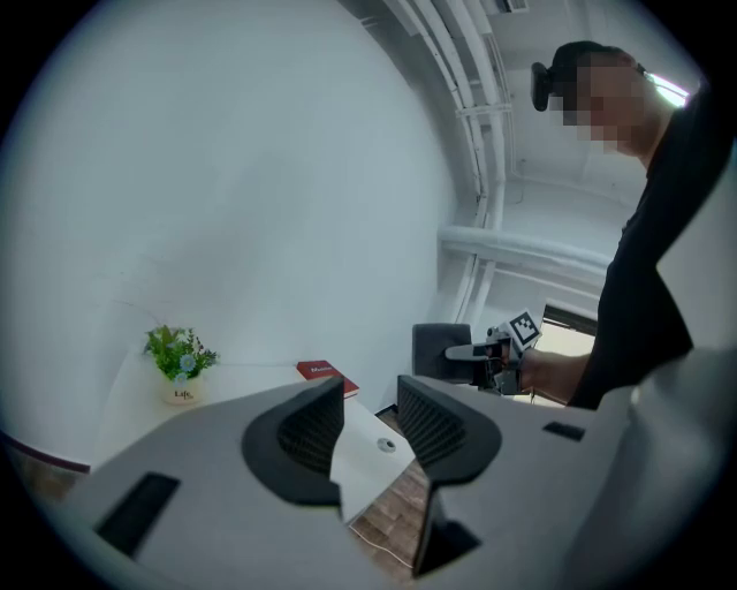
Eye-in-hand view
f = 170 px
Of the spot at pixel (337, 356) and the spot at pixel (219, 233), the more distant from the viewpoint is the spot at pixel (337, 356).
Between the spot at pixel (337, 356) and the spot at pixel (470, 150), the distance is 74.8 inches.
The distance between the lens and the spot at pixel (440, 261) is 66.2 inches.
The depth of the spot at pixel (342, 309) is 34.3 inches.
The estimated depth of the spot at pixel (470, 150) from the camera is 43.6 inches.
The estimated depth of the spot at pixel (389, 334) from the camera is 51.0 inches.
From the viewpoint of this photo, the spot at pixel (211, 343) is 17.9 inches away.
